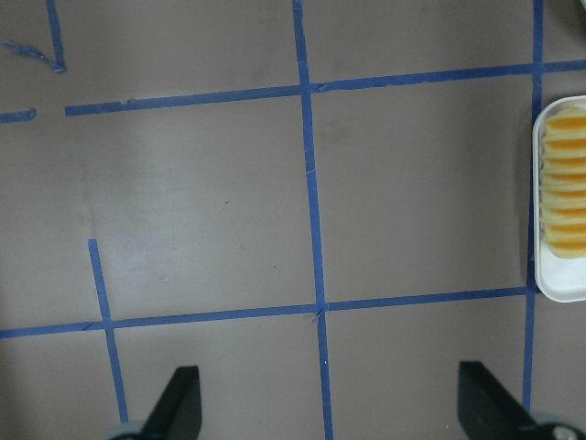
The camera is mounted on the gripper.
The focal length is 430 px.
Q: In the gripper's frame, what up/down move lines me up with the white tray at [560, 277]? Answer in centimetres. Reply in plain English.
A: Move the gripper 4.1 centimetres down.
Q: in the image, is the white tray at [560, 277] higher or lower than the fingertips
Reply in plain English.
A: The white tray at [560, 277] is higher in the image.
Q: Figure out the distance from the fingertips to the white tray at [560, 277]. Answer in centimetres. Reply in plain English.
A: It's 42.5 centimetres.
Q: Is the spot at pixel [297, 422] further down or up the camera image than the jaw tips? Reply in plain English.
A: In the camera image, the spot at pixel [297, 422] appears further down.
